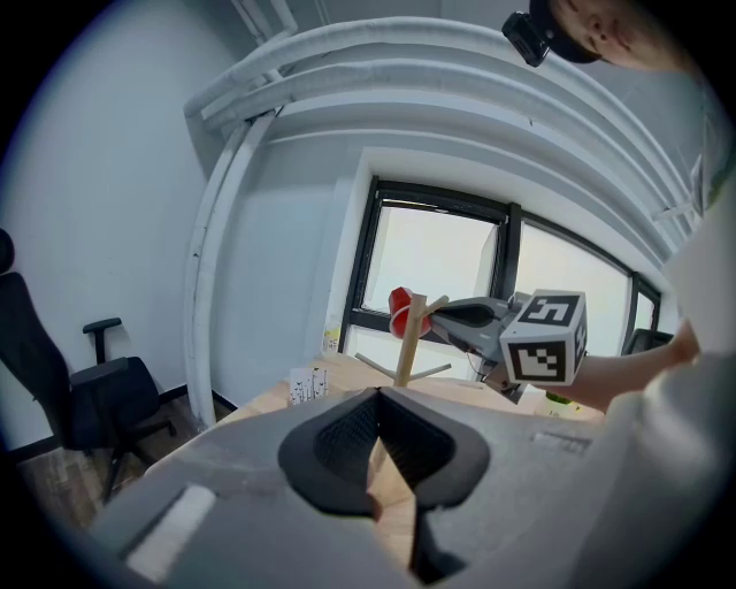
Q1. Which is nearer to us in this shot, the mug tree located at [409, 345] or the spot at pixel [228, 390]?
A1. The mug tree located at [409, 345] is closer.

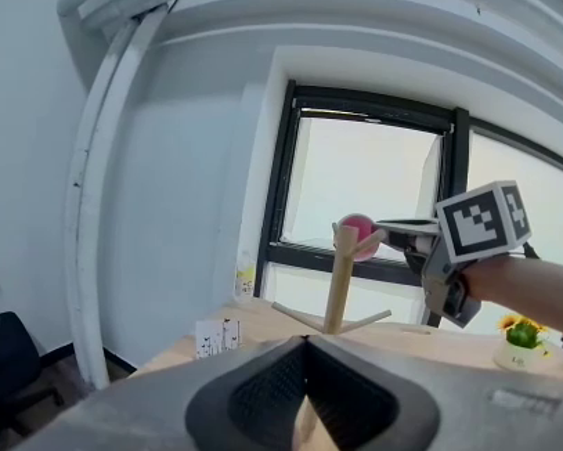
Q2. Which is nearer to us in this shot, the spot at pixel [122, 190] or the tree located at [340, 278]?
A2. The tree located at [340, 278] is closer.

